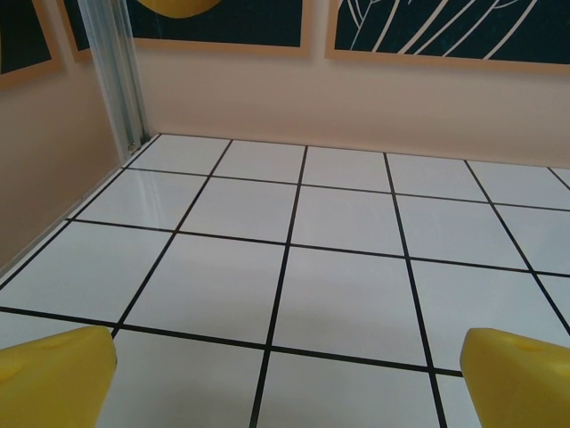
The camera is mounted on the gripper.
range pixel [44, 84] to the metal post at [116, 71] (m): 0.11
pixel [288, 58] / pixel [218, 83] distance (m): 0.10
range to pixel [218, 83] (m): 0.47
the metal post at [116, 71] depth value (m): 0.45
